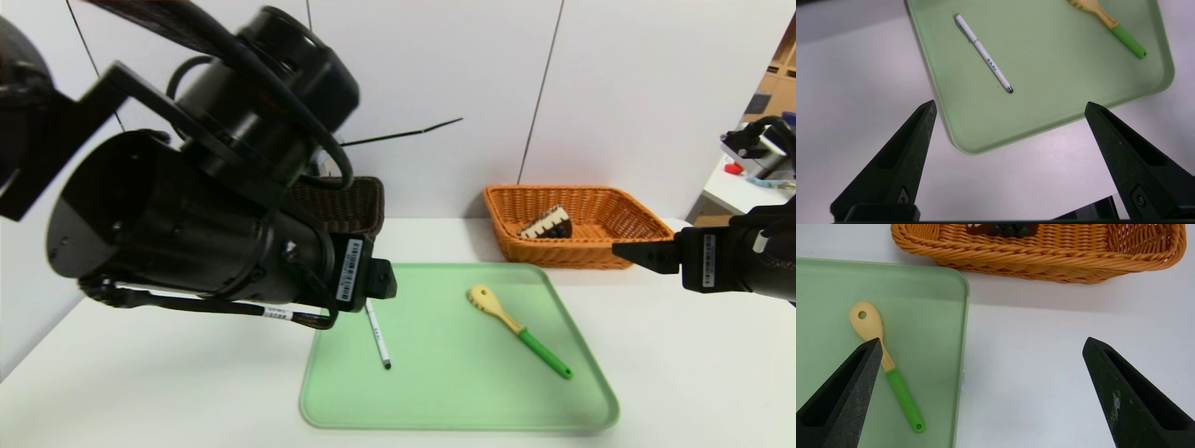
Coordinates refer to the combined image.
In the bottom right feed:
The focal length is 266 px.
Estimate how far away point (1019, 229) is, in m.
0.329
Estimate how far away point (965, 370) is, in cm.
31.6
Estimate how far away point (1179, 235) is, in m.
0.253
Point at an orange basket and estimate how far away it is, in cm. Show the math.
Position in the image: (1042, 258)
Opposite edges: (899, 246), (1186, 246)
Apparent size = 1186 - 899 = 287 px
Real size ~ 28.1 cm
Distance = focal length * real size / apparent size = 266 * 28.1 / 287 = 26.0 cm
